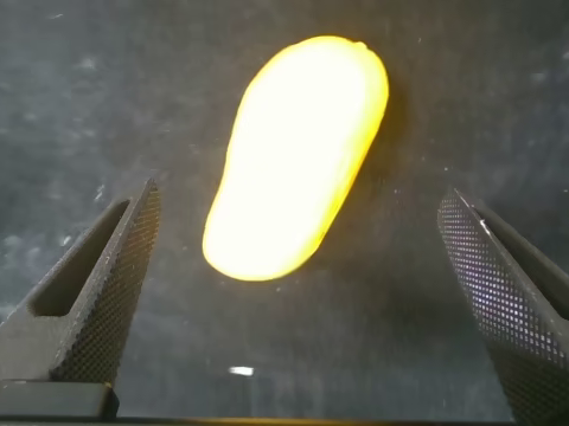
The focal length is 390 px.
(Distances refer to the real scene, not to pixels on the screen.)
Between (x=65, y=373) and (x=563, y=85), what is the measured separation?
8.24 inches

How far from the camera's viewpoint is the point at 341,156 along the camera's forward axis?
0.507 feet

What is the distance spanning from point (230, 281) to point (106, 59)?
139 millimetres

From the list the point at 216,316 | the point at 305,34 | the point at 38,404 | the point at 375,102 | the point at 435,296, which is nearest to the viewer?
the point at 38,404

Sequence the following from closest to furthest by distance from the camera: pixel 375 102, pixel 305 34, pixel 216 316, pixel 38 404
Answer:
pixel 38 404, pixel 375 102, pixel 305 34, pixel 216 316

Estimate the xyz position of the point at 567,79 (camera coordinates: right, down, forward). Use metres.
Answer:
(0.122, -0.058, 0.170)

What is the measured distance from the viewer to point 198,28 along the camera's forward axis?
18.2 centimetres

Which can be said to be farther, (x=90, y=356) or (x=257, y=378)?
(x=257, y=378)

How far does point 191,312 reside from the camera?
9.67 inches

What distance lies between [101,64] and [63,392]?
7.06 inches

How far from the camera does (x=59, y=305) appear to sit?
0.269 ft

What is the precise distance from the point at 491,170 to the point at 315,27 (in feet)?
0.353

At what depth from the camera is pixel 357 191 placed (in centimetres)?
20.2

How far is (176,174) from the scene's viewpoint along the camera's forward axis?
212 millimetres

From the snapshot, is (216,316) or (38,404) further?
(216,316)

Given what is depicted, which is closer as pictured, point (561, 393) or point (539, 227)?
point (561, 393)

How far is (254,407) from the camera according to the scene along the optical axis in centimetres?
26.8

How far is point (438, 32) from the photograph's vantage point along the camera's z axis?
0.170 meters

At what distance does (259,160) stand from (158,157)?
0.076 meters

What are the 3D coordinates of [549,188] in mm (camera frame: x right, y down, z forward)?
(127, -12, 188)

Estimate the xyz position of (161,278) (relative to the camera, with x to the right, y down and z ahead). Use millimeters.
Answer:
(-77, 41, 239)

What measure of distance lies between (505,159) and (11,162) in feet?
0.890

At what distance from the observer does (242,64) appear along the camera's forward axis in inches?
7.30
